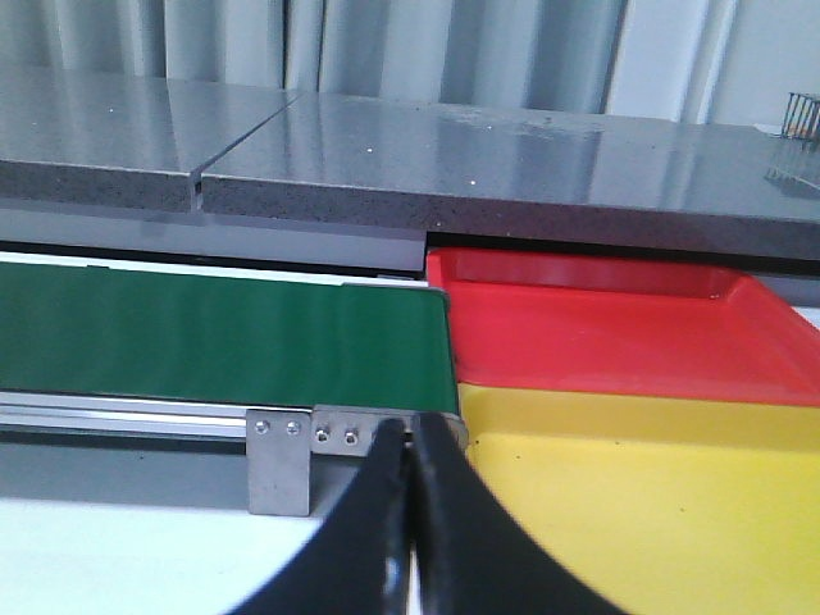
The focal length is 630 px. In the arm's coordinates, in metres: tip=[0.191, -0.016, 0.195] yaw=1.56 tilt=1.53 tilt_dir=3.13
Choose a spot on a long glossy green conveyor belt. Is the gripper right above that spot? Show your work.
Long glossy green conveyor belt: at (83, 329)
Going straight down, the gripper lands: below the picture
Offset right in the picture ~ -0.192 m
Offset up in the picture ~ 0.240 m
Picture right, in the arm's axes = (cos(yaw), sin(yaw)) = (cos(1.56), sin(1.56)) = (0.011, 1.000)
Picture up, in the arm's axes = (-sin(yaw), cos(yaw)) = (-1.000, 0.011)
Move = offset right * picture right + offset up * picture up = -0.192 * (0.011, 1.000) + 0.240 * (-1.000, 0.011) = (-0.242, -0.189) m
New position = tip + move = (0.191, -0.016) + (-0.242, -0.189) = (-0.051, -0.205) m
Distance to move = sqrt((-0.242)**2 + (-0.189)**2) = 0.307 m
Lined up (within 0.02 m)? 0.307 >= 0.02, so no
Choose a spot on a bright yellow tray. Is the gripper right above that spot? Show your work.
Bright yellow tray: at (679, 505)
Going straight down, the gripper lands: below the picture
Offset right in the picture ~ 0.160 m
Offset up in the picture ~ 0.199 m
Picture right, in the arm's axes = (cos(yaw), sin(yaw)) = (cos(1.56), sin(1.56)) = (0.011, 1.000)
Picture up, in the arm's axes = (-sin(yaw), cos(yaw)) = (-1.000, 0.011)
Move = offset right * picture right + offset up * picture up = 0.160 * (0.011, 1.000) + 0.199 * (-1.000, 0.011) = (-0.197, 0.162) m
New position = tip + move = (0.191, -0.016) + (-0.197, 0.162) = (-0.006, 0.146) m
Distance to move = sqrt((-0.197)**2 + 0.162**2) = 0.255 m
Lined up (within 0.02 m)? 0.255 >= 0.02, so no
